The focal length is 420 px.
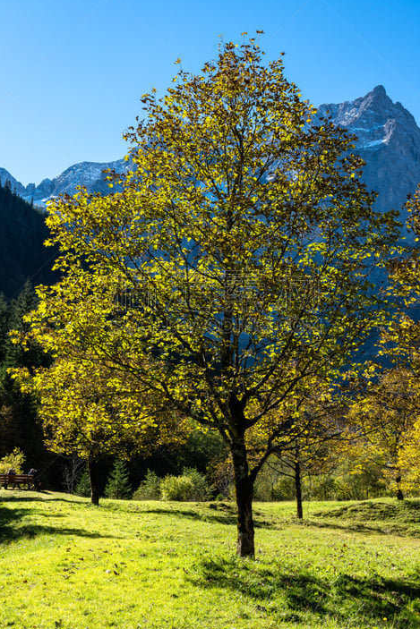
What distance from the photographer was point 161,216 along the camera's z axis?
512 inches

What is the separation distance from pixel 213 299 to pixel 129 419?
4962 millimetres

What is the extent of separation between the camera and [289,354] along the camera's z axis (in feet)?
40.7

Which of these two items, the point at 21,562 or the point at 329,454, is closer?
the point at 21,562

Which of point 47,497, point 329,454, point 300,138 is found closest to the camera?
point 300,138

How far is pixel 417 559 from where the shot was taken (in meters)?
15.6

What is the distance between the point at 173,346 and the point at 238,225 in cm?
432

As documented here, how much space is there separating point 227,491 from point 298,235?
62.0 metres

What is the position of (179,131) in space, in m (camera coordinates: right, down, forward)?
(-0.95, -5.74, 12.91)

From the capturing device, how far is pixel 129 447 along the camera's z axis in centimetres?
7134

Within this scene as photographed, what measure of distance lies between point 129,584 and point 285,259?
1013 cm

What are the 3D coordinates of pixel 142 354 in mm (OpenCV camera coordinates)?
(-2079, 1236, 12959)

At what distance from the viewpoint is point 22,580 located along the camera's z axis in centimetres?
1134

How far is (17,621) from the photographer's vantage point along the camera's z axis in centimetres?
893

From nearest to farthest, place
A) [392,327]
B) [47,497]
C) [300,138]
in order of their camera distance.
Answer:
1. [300,138]
2. [392,327]
3. [47,497]

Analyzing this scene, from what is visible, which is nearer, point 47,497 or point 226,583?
point 226,583

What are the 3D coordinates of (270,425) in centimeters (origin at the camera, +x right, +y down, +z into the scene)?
(240, 441, 1668)

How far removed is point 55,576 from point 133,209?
10717 mm

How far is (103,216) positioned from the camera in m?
13.2

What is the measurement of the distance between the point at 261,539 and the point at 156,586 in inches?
443

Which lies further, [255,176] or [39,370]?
[39,370]

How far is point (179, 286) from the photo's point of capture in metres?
12.7

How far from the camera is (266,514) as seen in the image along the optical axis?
1527 inches
